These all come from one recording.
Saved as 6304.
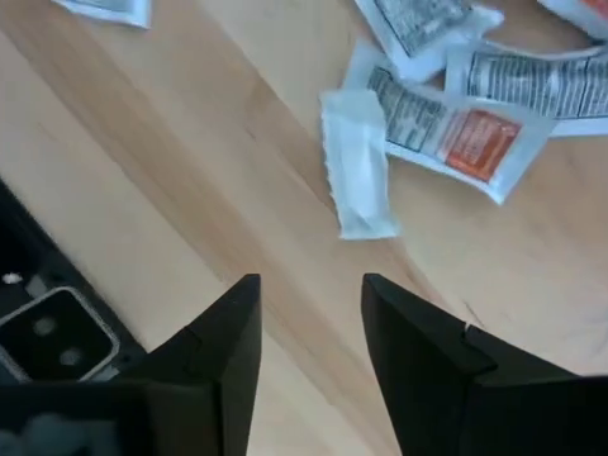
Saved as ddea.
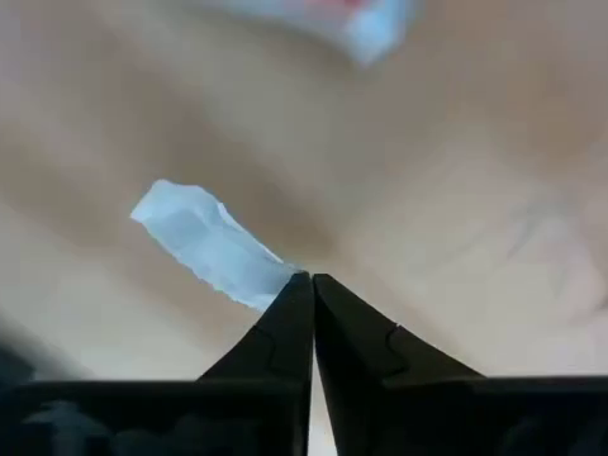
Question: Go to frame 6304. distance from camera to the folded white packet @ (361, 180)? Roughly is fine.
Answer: About 15 centimetres.

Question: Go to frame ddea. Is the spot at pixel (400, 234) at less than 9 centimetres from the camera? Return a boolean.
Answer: False

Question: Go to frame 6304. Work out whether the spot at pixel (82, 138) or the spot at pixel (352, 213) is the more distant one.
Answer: The spot at pixel (82, 138) is the more distant one.

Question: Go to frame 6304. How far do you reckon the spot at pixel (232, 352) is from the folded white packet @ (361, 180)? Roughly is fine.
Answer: I get 10 centimetres.

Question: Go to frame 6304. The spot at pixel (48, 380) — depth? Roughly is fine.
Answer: Roughly 17 centimetres from the viewpoint.

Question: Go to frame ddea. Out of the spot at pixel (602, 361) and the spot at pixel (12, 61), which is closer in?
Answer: It's the spot at pixel (12, 61).

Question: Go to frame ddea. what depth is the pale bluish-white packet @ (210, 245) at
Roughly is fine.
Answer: That's 13 centimetres.

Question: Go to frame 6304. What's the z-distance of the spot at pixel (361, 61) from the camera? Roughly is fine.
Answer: Approximately 14 centimetres.

